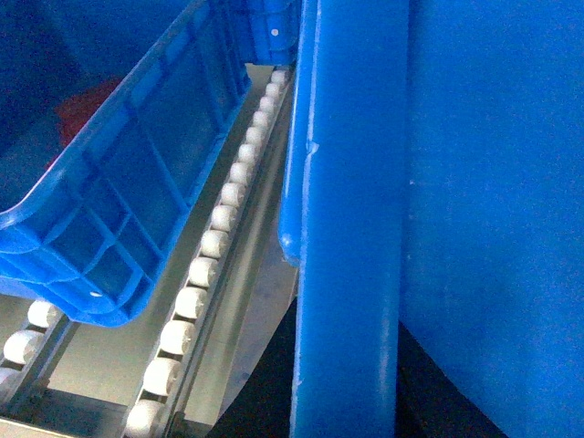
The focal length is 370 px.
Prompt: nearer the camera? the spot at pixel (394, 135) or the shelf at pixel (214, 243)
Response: The spot at pixel (394, 135).

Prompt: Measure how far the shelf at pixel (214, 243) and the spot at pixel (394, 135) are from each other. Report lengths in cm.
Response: Roughly 34.4 cm.

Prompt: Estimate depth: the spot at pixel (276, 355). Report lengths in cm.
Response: It's about 7.6 cm away.

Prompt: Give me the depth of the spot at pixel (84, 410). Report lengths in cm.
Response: Looks like 34.3 cm.

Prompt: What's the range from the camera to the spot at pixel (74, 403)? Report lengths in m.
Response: About 0.348 m from the camera.

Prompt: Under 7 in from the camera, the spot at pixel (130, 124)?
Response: nope

